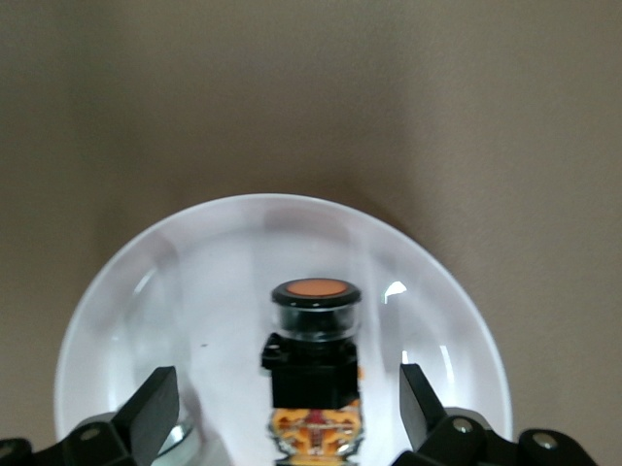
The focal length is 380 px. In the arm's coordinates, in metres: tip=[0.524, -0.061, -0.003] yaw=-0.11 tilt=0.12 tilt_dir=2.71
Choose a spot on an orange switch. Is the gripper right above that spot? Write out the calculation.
Orange switch: at (314, 364)
Spot straight below the gripper: (288, 371)
Gap right in the image ≈ 0.014 m
Gap up in the image ≈ 0.016 m
Image right, in the arm's axes = (cos(yaw), sin(yaw)) = (cos(-0.11), sin(-0.11)) = (0.994, -0.110)
Image up, in the arm's axes = (-sin(yaw), cos(yaw)) = (0.110, 0.994)
Move = gap right × image right + gap up × image up = 0.014 × (0.994, -0.110) + 0.016 × (0.110, 0.994) = (0.016, 0.014) m
Target = tip + move = (0.524, -0.061) + (0.016, 0.014) = (0.540, -0.047) m
Distance to move = √(0.016² + 0.014²) = 0.021 m
Lined up (within 0.02 m)? 0.021 ≥ 0.02, so no
